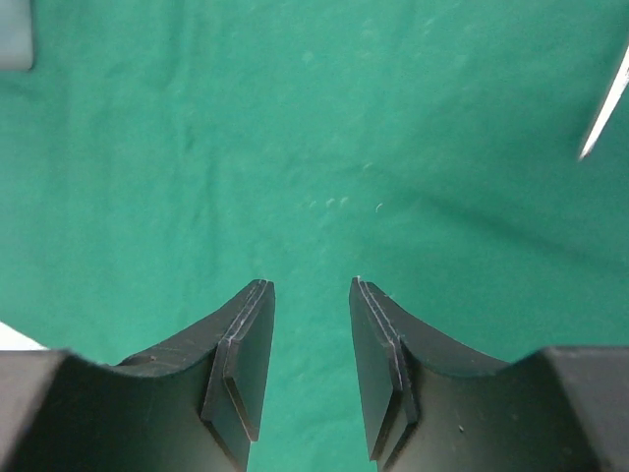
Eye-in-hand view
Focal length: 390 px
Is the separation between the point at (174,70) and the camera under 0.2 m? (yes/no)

no

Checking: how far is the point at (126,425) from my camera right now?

4.2 cm.

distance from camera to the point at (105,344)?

About 35.4 cm from the camera.

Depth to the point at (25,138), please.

About 31.3 cm.

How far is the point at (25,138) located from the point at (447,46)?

roughly 32.6 cm

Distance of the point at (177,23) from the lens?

Maybe 23.8 cm.

